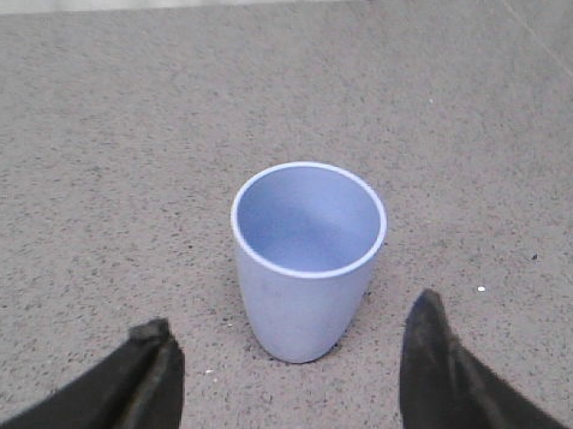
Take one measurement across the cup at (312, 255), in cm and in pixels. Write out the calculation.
Physical size ≈ 11.2 cm
Opposite edges: (301, 162), (324, 352)
Size in the image = √((324 − 301)² + (352 − 162)²) = 191 px
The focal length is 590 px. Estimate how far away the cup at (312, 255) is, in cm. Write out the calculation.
Depth = focal length × physical size ÷ size in the image = 590 × 11.2 ÷ 191 = 34.6 cm
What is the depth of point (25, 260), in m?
0.398
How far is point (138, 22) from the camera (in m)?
0.608
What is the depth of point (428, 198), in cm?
46.2
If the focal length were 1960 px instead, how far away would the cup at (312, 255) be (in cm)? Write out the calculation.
Depth = focal length × physical size ÷ size in the image = 1960 × 11.2 ÷ 191 = 114.9 cm
